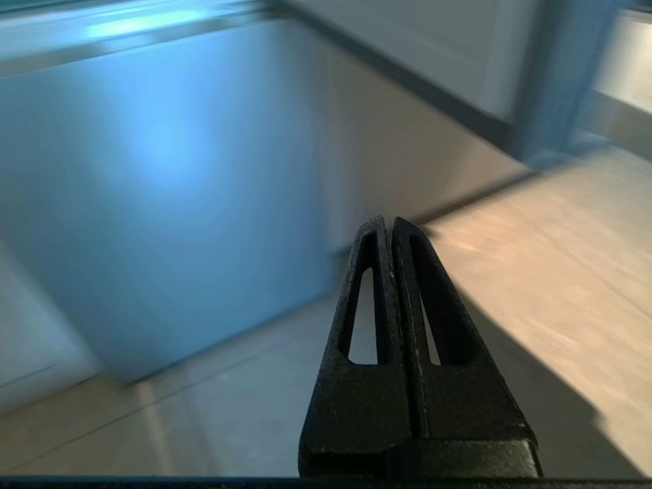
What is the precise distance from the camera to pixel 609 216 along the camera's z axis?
4.840ft

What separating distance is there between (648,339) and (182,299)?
121.5cm

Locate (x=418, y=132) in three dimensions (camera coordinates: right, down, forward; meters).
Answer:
(0.248, -0.302, 1.180)

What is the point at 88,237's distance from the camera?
858 millimetres

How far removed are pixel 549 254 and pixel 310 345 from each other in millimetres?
813

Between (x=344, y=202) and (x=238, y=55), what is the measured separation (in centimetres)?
53.0

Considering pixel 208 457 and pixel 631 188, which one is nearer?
pixel 208 457

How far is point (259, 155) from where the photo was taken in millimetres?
920

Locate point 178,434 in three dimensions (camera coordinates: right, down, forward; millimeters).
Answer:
(-347, 449, 1077)

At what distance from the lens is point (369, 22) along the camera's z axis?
508mm

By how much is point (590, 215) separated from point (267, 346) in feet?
3.842

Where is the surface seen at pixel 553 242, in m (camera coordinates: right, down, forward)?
(0.746, -0.008, 1.415)

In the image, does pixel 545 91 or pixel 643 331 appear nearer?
pixel 545 91

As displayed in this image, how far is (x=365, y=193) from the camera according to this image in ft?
4.053

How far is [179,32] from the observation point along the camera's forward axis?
732 mm

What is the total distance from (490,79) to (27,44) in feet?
2.264

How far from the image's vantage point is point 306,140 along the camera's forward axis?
95.4 centimetres

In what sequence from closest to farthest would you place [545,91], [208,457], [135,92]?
[545,91] < [135,92] < [208,457]

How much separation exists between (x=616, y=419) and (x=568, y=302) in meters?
0.342

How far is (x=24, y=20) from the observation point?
0.684 metres

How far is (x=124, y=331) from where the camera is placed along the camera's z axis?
104.2 cm

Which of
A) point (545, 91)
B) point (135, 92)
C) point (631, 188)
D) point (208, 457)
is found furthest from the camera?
point (631, 188)

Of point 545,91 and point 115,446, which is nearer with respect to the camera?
point 545,91
